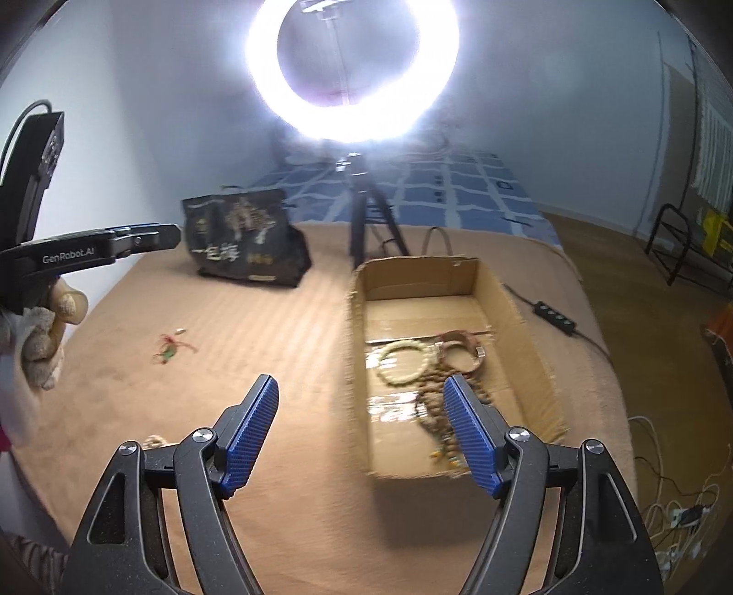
Input: Judge whether the cardboard box lies more than 19 centimetres away from the camera. True or false?
Output: true
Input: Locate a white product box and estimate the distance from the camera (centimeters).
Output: I don't see the white product box anywhere in the frame.
Input: How far is point <298, 542> from where the picture was taken? I need it in centimeters.
Output: In this image, the depth of point <298, 542> is roughly 17.0 centimetres.
